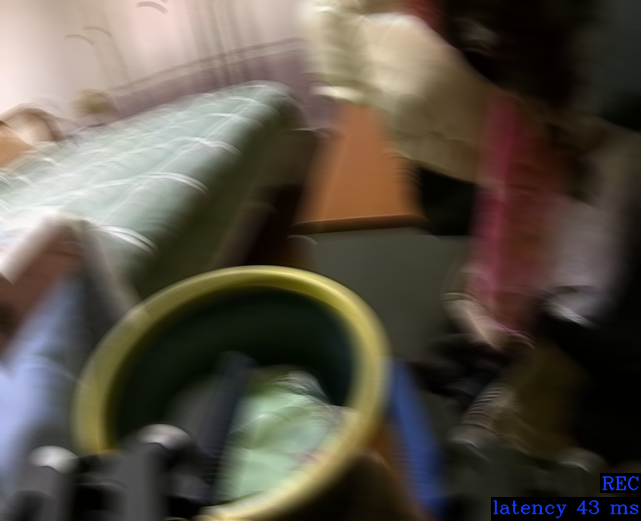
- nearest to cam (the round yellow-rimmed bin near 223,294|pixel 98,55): The round yellow-rimmed bin near 223,294
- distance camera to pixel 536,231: 19.1 cm
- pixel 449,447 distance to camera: 7.3 cm
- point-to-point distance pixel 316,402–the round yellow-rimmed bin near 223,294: 13.4 cm
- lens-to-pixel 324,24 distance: 29.6 cm
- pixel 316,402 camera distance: 33.3 cm
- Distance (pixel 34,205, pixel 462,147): 171.9 cm
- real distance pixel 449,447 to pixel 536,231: 16.2 cm
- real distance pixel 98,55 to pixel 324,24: 357.1 cm
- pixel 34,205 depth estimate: 129.2 cm
